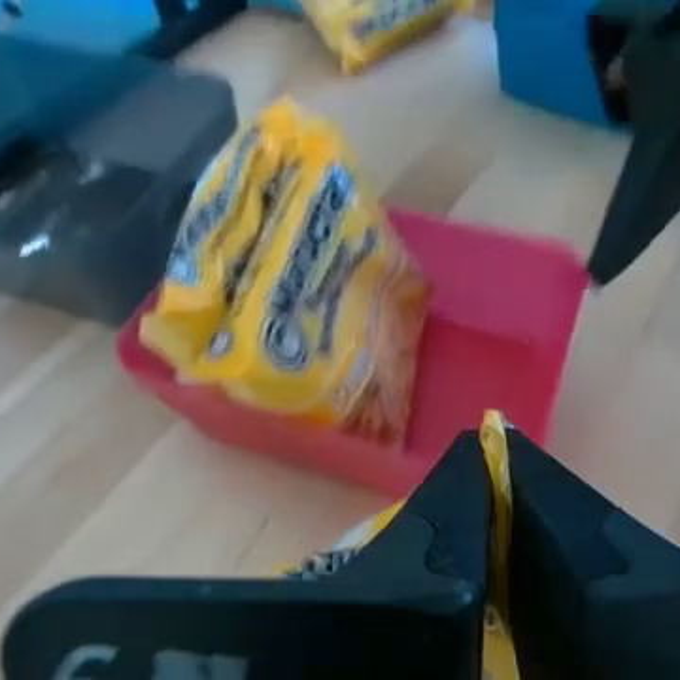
[request] Is the yellow Maruchan packet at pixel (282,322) too broad to fit between fingers with a 70 mm opening?
A: No B: Yes
[reply] B: Yes
[request] Within the camera frame, is the yellow Maruchan packet situated up or down from the grey bin at pixel (21,159)?
A: up B: down
[reply] B: down
[request] To reach the yellow Maruchan packet, which way would the grey bin at pixel (21,159) need to slide across the image, right or left?
A: left B: right
[reply] B: right
[request] In comparison to the yellow Maruchan packet, how is the grey bin at pixel (21,159) placed relative to the camera: closer or farther?
A: closer B: farther
[reply] B: farther
